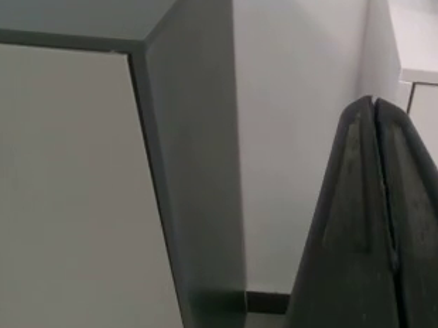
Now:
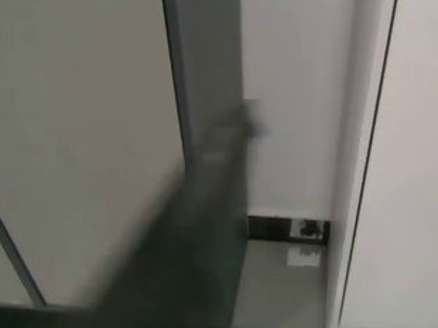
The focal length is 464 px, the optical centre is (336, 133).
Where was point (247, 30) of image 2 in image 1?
[245, 132]
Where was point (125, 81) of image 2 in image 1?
[115, 240]
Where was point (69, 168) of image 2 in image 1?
[60, 307]
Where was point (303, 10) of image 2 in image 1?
[301, 115]
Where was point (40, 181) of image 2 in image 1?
[30, 316]
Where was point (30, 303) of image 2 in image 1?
out of view
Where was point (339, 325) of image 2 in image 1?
out of view
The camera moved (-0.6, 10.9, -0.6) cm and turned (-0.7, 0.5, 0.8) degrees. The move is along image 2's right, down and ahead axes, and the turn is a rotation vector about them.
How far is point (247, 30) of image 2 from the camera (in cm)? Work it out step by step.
In image 1: (245, 132)
Lens distortion: small
Without the rotation = (245, 132) rotated by (0.7, -0.5, -0.8) degrees = (241, 128)
Disparity in y = 128 - 30 = 98 px
Pixels from centre = 128 - 133 = -5 px
Depth = (focal length · move down - pixels from centre · move ahead) / disparity = (464 · 10.9 - (-5) · (-0.6)) / 98 = (5057.6 - 3) / 98 = 5054.6 / 98 = 51.6 cm
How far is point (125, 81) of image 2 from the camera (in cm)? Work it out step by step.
In image 1: (115, 240)
Lens distortion: small
Without the rotation = (115, 240) rotated by (0.7, -0.5, -0.8) degrees = (112, 238)
Disparity in y = 238 - 81 = 157 px
Pixels from centre = 238 - 133 = 105 px
Depth = (focal length · move down - pixels from centre · move ahead) / disparity = (464 · 10.9 - 105 · (-0.6)) / 157 = (5057.6 - (-63)) / 157 = 5120.6 / 157 = 32.6 cm
